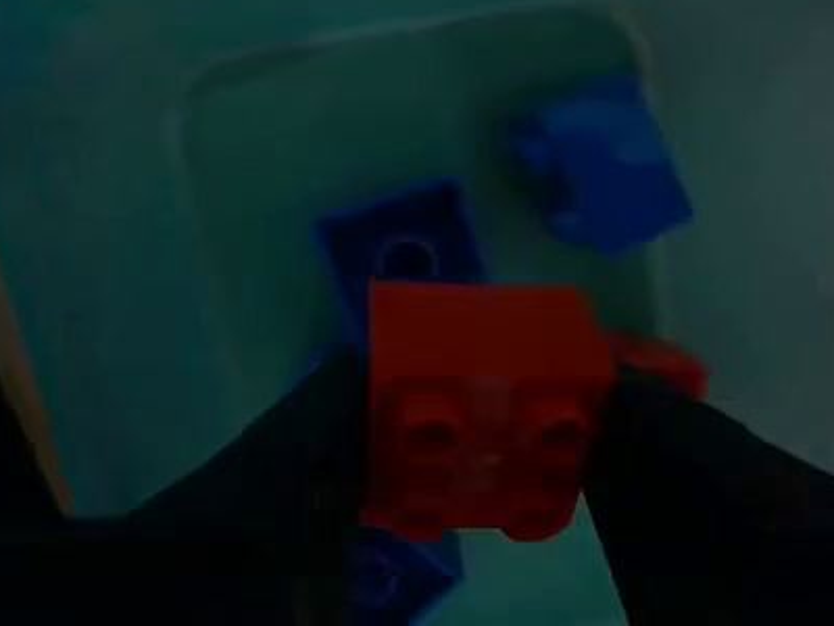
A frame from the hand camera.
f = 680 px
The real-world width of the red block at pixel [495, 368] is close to 29mm.
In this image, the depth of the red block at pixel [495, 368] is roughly 84mm.
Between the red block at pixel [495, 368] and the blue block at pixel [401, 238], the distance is 56mm.
